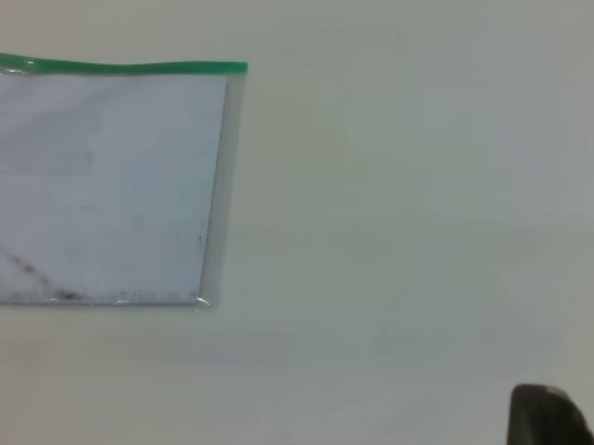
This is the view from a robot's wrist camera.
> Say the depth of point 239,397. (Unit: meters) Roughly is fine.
About 0.50 meters
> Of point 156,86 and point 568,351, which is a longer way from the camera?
Point 156,86
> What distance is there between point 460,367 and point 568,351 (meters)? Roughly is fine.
About 0.07 meters
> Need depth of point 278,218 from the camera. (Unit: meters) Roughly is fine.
About 0.57 meters
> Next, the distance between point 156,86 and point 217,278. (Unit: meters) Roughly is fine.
About 0.20 meters
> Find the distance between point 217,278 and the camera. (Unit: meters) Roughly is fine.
About 0.55 meters
